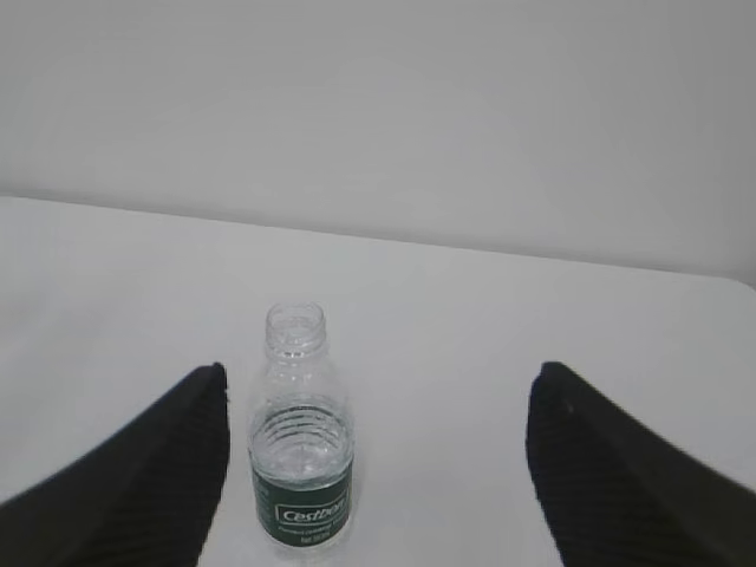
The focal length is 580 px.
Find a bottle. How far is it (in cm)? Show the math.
Location: (300, 440)
Edge pixels: (249, 425), (352, 425)
Span in pixels = 352 − 249 = 103 px
Real span ≈ 5.4 cm
Distance from the camera = focal length × real span ÷ span in pixels = 580 × 5.4 ÷ 103 = 30.4 cm
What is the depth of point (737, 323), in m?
0.551
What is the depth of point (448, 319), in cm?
54.1
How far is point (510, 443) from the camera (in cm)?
42.9
